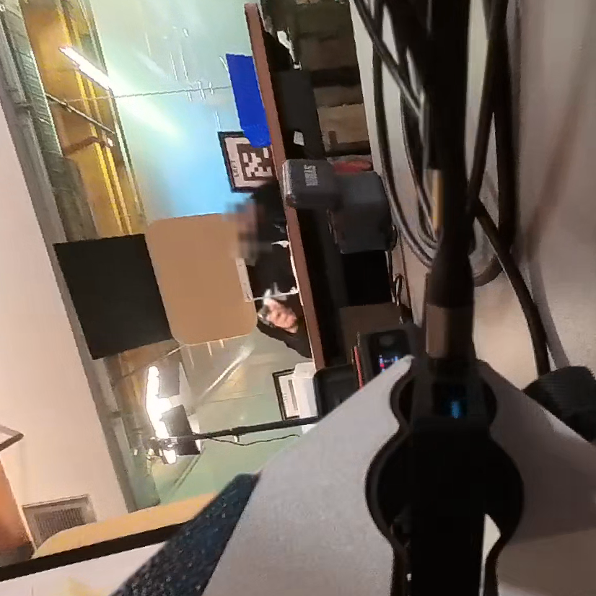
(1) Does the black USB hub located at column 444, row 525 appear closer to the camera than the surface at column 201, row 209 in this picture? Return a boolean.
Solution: True
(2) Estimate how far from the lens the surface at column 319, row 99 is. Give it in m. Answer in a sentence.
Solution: In camera coordinates, the surface at column 319, row 99 has a depth of 4.014 m.
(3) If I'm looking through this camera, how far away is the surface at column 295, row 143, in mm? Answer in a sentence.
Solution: The estimated depth of the surface at column 295, row 143 from the camera is 1773 mm.
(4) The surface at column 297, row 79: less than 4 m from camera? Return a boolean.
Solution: True
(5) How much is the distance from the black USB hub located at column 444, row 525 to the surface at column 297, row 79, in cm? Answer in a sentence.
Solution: As the crow flies, the black USB hub located at column 444, row 525 to the surface at column 297, row 79 is 177.7 cm.
